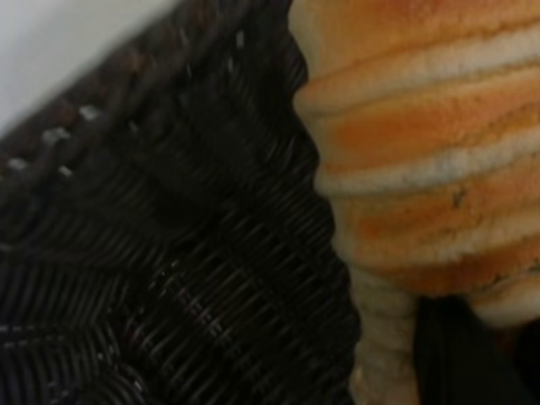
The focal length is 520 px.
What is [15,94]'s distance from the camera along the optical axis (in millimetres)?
244

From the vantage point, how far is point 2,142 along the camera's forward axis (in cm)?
22.3

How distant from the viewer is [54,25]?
0.250 metres

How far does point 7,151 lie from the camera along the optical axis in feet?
0.732

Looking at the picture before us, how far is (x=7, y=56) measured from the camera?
0.245 m

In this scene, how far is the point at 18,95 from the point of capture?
0.244 m

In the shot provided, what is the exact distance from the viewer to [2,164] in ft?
0.730

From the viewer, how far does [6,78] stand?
0.800 feet
